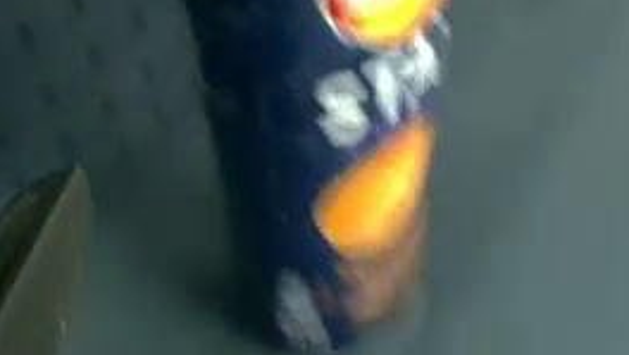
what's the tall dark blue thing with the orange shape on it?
a chip can
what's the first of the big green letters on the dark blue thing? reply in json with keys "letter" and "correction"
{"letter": "s", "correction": "the big letters are white, not green"}
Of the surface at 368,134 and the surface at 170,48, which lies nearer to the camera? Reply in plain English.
The surface at 368,134 sits closer.
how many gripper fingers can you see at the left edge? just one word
one
